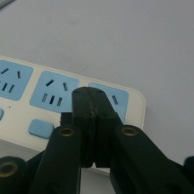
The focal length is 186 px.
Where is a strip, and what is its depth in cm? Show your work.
Pixel: (18, 100)
Edge pixels: (30, 147), (50, 68)
Apparent size = √((50 - 30)² + (147 - 68)²) = 81 px
Physical size ≈ 6.9 cm
Depth = focal length · physical size / apparent size = 186 · 6.9 / 81 = 15.8 cm
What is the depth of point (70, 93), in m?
0.152
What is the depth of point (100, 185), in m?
0.149
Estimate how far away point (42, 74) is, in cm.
16.0
